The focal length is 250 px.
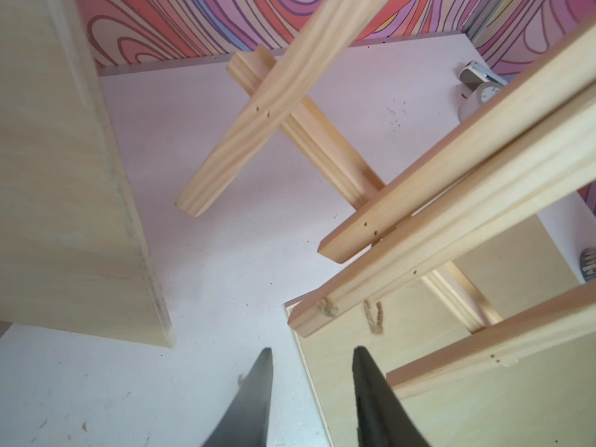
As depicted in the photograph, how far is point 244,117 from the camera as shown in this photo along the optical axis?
10.8 centimetres

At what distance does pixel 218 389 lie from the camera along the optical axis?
277 mm

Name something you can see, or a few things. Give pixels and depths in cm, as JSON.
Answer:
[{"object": "crossbar", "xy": [326, 151], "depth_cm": 11.6}]

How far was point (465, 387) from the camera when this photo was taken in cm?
30.2

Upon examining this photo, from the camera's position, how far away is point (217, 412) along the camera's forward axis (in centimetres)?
27.1

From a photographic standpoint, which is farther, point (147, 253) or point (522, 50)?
point (522, 50)

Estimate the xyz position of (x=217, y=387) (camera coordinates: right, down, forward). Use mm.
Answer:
(-85, 165, 278)

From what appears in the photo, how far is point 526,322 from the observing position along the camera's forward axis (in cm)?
12.2

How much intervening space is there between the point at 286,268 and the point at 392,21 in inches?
21.22

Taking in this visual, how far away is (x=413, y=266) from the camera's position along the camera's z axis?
104 mm

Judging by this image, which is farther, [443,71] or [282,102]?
[443,71]

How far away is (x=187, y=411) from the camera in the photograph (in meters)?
0.268

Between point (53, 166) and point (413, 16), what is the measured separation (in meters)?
0.675

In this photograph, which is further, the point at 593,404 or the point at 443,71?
the point at 443,71

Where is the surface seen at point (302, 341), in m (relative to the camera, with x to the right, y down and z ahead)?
(0.007, 0.132, 0.301)

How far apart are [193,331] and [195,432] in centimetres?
8.9

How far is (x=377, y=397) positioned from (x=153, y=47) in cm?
52.9

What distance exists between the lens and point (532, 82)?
6.9 centimetres
